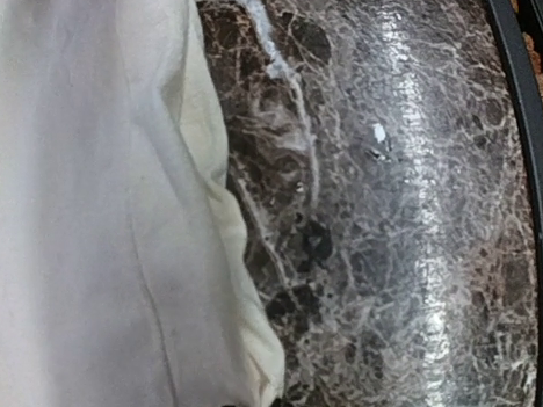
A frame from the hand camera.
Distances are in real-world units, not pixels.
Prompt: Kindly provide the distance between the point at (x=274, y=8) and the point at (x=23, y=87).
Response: 8.3 centimetres

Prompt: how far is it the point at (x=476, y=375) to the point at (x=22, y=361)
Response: 13.1 centimetres

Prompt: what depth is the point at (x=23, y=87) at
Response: 10.7 centimetres

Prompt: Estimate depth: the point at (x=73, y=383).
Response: 9.7 centimetres

